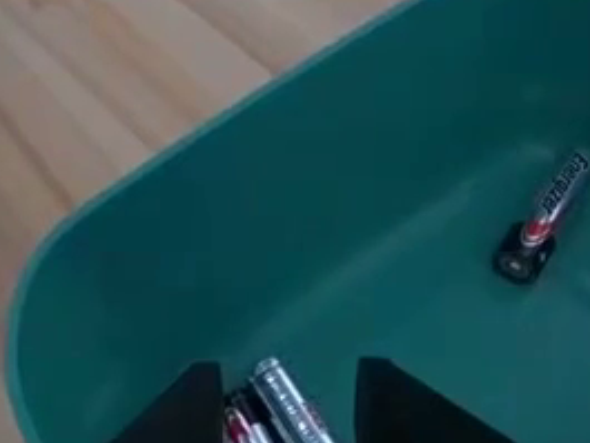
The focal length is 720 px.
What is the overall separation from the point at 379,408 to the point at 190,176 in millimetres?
91

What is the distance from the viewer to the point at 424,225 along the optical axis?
23.4cm

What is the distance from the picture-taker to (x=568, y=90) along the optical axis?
0.235m

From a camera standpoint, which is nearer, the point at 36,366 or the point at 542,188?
the point at 36,366

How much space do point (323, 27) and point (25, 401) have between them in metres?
0.211

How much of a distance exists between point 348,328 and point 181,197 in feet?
0.246

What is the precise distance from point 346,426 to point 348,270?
48 millimetres

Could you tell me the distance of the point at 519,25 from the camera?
21.3cm

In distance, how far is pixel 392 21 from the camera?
0.596 feet

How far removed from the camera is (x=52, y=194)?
25.2 cm

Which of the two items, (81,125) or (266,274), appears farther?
(81,125)

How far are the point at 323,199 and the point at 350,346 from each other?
0.045 m

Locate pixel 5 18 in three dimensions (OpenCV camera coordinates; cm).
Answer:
(-12.6, -8.8, 30.6)

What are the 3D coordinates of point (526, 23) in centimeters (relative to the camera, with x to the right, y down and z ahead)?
(6.3, -5.4, 21.3)

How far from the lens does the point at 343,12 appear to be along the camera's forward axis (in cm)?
30.2

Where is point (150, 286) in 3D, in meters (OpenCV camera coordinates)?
(-0.035, 0.016, 0.173)

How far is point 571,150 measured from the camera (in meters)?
0.245

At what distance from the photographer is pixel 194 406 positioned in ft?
0.279

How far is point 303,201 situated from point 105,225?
0.061 metres

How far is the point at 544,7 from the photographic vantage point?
0.698ft

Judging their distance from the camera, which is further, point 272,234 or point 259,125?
point 272,234

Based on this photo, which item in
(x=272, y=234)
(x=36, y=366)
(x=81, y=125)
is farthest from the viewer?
(x=81, y=125)

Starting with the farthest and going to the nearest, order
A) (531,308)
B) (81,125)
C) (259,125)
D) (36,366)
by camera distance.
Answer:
(81,125), (531,308), (259,125), (36,366)
